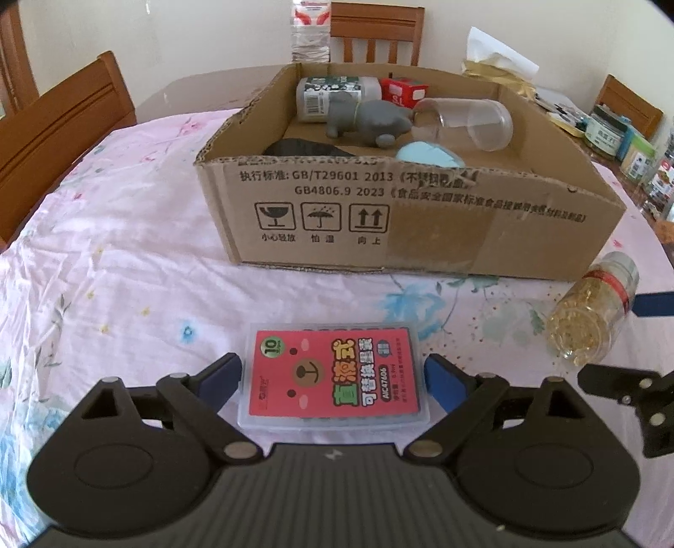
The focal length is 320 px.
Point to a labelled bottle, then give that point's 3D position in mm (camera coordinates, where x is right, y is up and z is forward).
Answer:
[314,100], at (-18, 174, 264)

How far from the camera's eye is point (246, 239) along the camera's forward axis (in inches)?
6.79

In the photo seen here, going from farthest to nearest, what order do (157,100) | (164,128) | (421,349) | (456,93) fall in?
1. (157,100)
2. (164,128)
3. (456,93)
4. (421,349)

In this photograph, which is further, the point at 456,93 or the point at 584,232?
the point at 456,93

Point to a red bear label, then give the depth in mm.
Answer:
(335, 372), 138 mm

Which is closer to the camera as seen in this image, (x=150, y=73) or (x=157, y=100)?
(x=157, y=100)

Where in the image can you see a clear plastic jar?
(467, 124)

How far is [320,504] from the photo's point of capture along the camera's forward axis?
4.4 centimetres

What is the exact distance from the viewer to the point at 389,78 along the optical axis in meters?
0.280

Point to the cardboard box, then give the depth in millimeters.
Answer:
(421, 219), 151 millimeters

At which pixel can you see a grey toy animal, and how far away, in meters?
(362, 122), 0.232 meters

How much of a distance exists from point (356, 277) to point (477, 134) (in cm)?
17.9

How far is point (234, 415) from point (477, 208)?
0.155 metres

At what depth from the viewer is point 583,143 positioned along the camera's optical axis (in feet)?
1.208

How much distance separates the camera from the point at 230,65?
3.331 ft

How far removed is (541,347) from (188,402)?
0.605ft

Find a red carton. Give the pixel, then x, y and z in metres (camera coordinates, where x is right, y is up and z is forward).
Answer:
[402,91], at (0.068, 0.191, 0.266)

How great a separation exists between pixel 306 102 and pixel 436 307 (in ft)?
0.738

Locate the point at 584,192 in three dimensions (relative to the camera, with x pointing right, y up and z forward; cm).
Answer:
(13.4, 4.8, 12.2)

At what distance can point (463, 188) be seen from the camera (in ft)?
0.439

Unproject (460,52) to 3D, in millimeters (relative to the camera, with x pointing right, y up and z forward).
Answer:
(501, 909, 914)

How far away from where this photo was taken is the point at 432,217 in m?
0.150

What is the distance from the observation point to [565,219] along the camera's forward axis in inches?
5.38
